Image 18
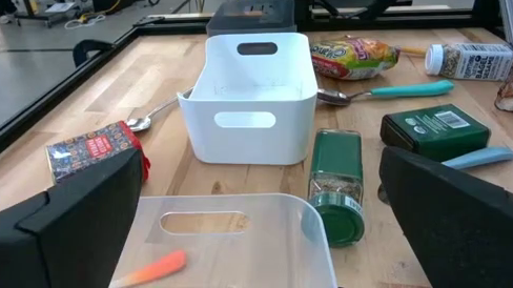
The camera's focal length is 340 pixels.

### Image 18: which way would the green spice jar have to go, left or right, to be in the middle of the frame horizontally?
left

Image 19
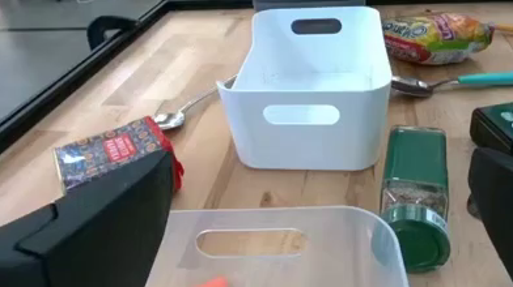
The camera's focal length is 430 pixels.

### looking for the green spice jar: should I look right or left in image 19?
right

